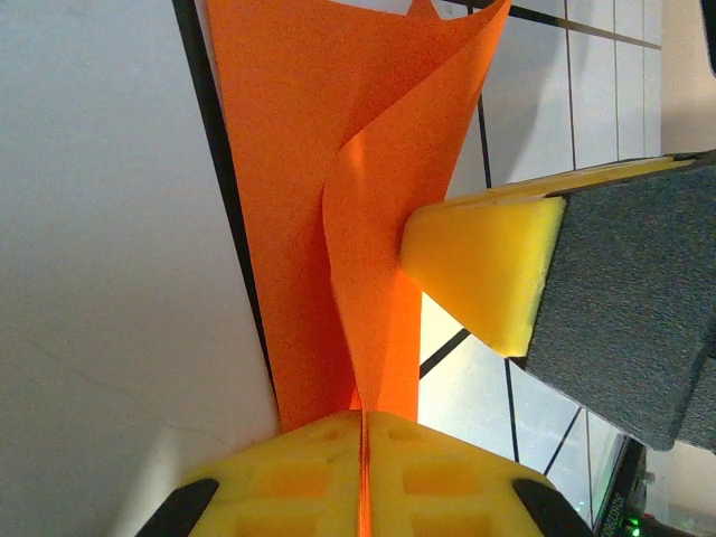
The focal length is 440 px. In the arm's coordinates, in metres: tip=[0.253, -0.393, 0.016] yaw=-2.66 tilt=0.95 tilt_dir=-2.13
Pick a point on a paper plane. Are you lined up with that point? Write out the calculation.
Paper plane: at (302, 168)
Going straight down, the gripper lands at: (336, 423)
Gap right in the image ~ -0.011 m
Gap up in the image ~ 0.054 m
Image right, in the arm's axes = (cos(yaw), sin(yaw)) = (cos(-2.66), sin(-2.66)) = (-0.886, -0.463)
Image up, in the arm's axes = (-sin(yaw), cos(yaw)) = (0.463, -0.886)
Move = gap right * image right + gap up * image up = -0.011 * (-0.886, -0.463) + 0.054 * (0.463, -0.886) = (0.035, -0.043) m
Target = tip + move = (0.253, -0.393) + (0.035, -0.043) = (0.288, -0.436) m
Distance to move = sqrt(0.035**2 + (-0.043)**2) = 0.055 m
Lined up (within 0.02 m)? 0.055 >= 0.02, so no
